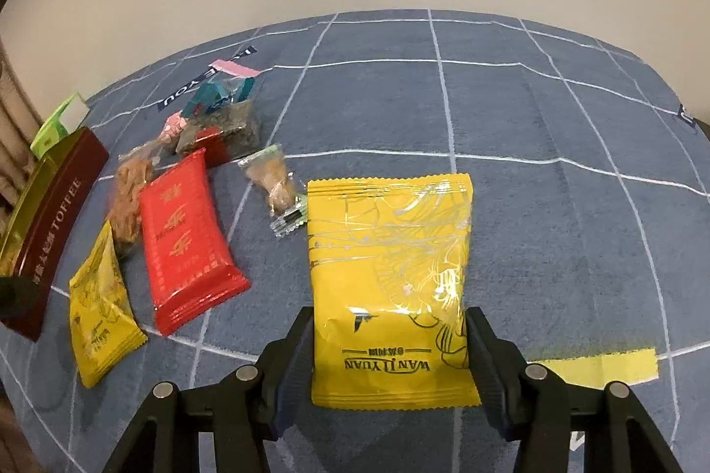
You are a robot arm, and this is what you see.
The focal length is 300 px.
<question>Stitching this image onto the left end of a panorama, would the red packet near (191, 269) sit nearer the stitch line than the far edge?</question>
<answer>no</answer>
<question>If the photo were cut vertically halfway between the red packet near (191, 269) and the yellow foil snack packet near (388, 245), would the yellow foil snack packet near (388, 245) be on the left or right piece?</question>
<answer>right</answer>
